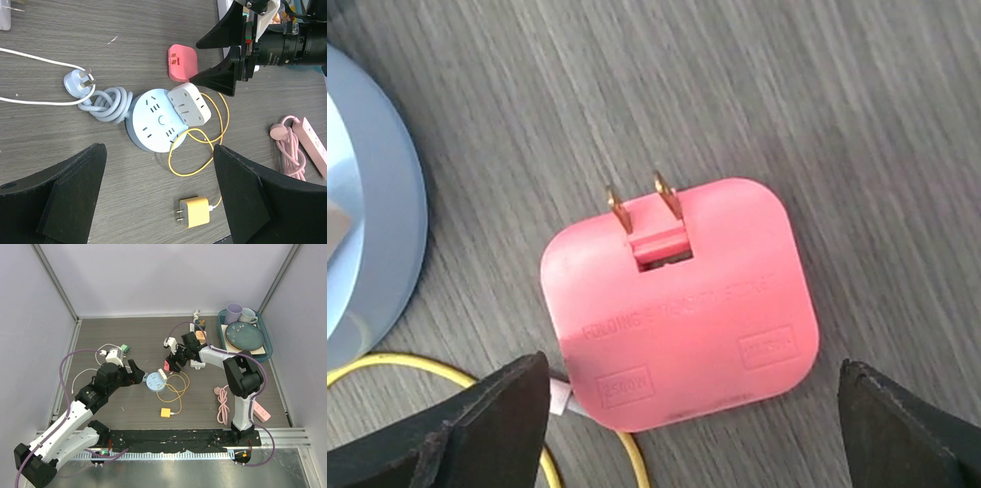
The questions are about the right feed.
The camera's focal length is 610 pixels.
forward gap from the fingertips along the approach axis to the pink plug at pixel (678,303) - 1.3 cm
